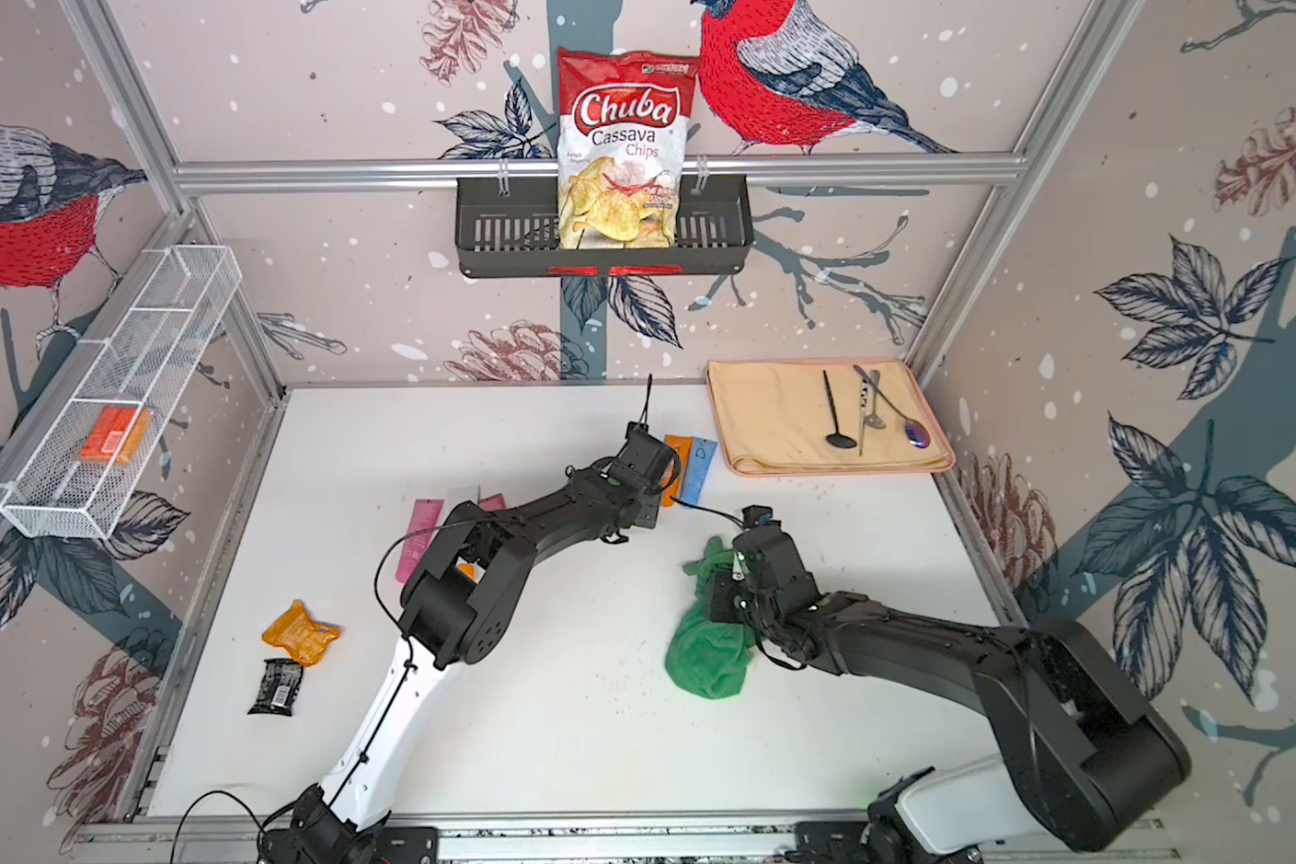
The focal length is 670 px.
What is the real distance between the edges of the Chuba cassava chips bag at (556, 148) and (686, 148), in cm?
16.9
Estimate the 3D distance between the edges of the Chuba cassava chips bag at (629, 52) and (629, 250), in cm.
24.9
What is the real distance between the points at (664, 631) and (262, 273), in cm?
84.2
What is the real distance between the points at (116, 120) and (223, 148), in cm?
12.5
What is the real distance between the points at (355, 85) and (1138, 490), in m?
1.09
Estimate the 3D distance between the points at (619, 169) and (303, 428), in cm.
70.1
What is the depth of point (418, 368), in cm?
125.8
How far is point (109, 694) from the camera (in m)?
0.83
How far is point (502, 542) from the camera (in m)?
0.64
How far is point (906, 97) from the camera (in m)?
0.91
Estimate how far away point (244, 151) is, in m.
0.93
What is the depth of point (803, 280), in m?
1.15
